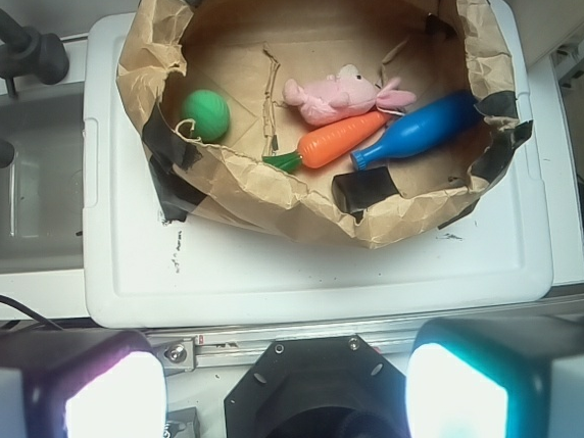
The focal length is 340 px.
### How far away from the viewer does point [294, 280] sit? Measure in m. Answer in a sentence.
From the viewpoint of this photo, point [294, 280] is 0.285 m away.

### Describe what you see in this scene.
An open brown paper bag patched with black tape sits on a white plastic surface, with a few colourful items inside it. A grey basin is on the left, and parts of the gripper are visible along the bottom edge.

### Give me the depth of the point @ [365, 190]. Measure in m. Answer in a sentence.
The point @ [365, 190] has a depth from the camera of 0.272 m.

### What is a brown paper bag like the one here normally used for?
Carrying or holding things

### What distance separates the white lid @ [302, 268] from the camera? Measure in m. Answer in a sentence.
Looking through the camera, the white lid @ [302, 268] is about 0.286 m away.

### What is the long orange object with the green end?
It is a toy carrot.

